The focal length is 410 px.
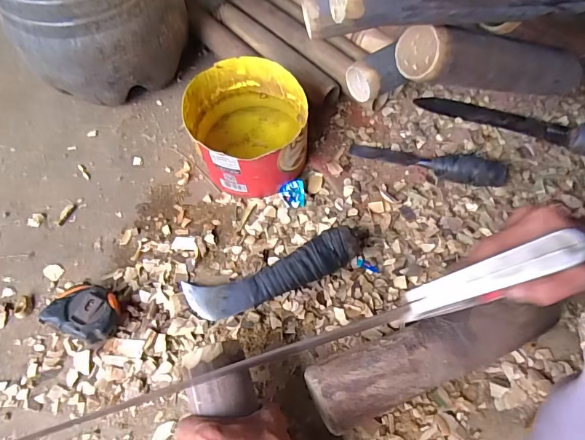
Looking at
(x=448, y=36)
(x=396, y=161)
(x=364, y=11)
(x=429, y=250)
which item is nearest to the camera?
(x=364, y=11)

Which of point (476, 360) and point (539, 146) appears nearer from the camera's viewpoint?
point (476, 360)

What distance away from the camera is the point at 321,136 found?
1.885ft

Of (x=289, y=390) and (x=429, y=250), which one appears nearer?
(x=289, y=390)

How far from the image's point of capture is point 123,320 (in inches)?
18.09

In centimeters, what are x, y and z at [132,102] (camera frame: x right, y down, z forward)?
(-24.2, -17.7, 61.6)

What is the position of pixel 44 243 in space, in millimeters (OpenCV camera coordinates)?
(-309, 29, 509)

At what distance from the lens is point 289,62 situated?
0.59 m

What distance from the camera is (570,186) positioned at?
53.6cm

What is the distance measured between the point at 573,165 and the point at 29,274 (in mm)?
713

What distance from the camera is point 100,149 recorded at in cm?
57.9

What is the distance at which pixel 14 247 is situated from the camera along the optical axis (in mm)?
507

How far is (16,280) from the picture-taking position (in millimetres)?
488

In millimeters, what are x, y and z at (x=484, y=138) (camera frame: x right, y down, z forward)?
(271, -115, 575)

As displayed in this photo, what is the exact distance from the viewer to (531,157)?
56.0 cm

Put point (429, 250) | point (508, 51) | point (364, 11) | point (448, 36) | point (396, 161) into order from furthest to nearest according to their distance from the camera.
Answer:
point (396, 161) > point (429, 250) > point (508, 51) > point (448, 36) > point (364, 11)

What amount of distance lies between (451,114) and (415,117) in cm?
5.4

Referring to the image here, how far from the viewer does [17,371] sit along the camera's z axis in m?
0.44

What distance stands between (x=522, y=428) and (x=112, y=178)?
56.3 centimetres

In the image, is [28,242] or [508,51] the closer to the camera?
[508,51]

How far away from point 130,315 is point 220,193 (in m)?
0.19

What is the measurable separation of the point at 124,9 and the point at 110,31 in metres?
0.03

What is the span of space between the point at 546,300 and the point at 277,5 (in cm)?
58.6
